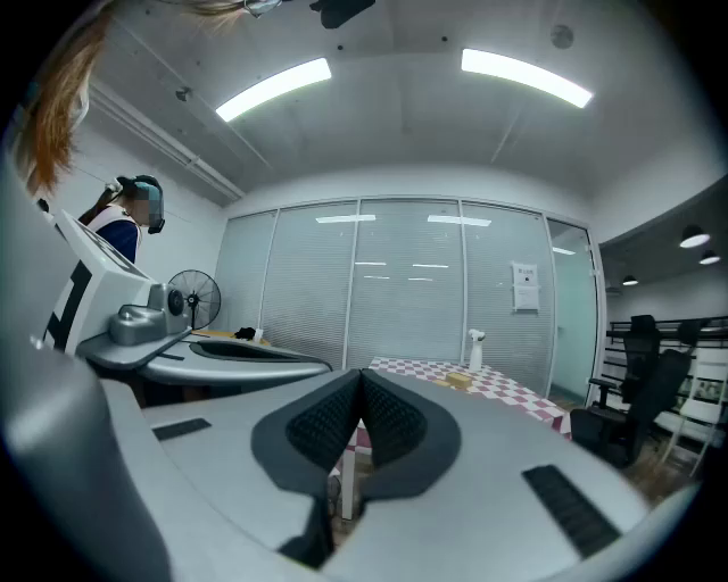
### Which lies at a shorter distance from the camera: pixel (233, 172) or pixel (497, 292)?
pixel (497, 292)

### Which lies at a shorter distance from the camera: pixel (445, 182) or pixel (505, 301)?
pixel (505, 301)

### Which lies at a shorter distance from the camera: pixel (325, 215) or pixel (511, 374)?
pixel (511, 374)

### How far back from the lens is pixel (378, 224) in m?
1.71 m

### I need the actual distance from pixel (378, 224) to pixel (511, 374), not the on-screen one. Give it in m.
2.00 m

